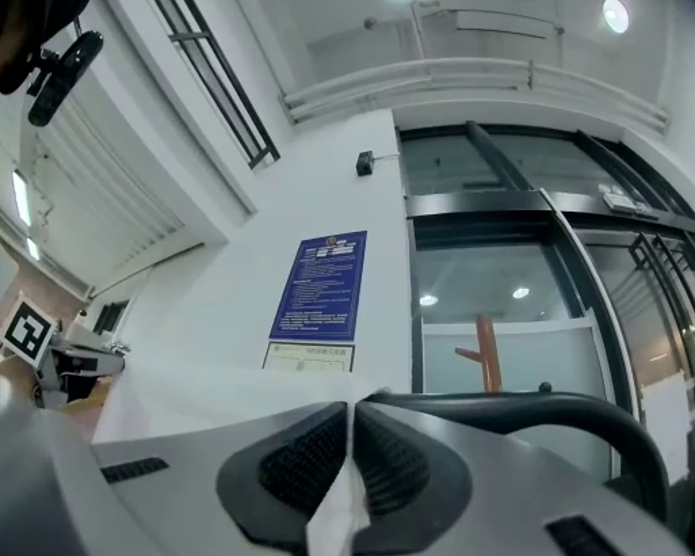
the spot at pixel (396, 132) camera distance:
2.295 meters.
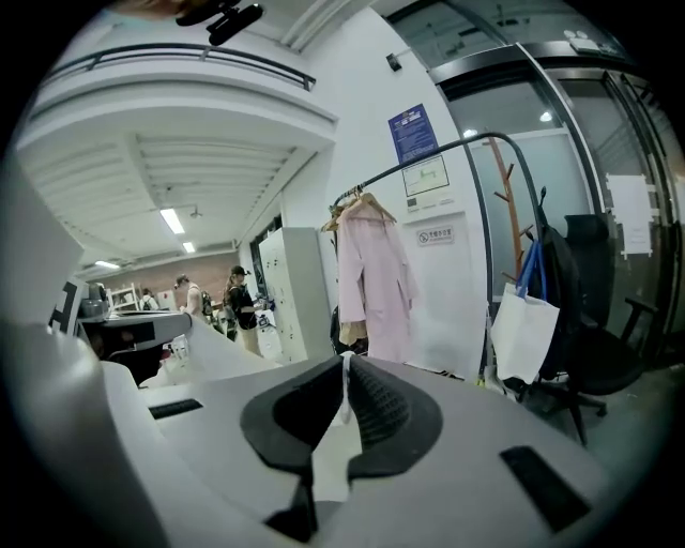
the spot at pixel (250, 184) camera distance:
2.228 meters.
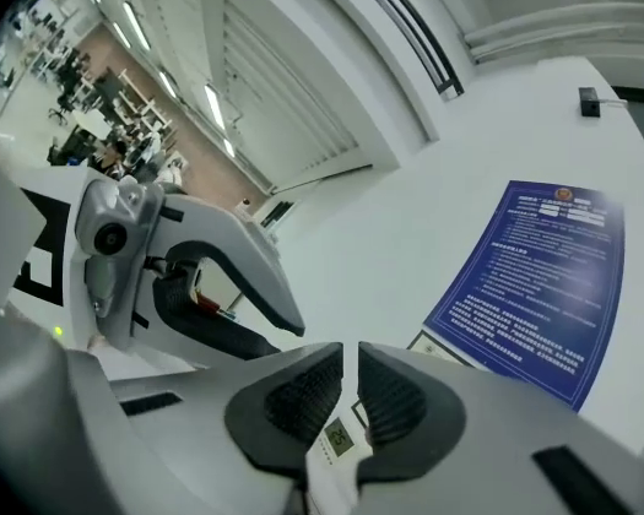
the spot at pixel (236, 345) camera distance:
0.107 meters.
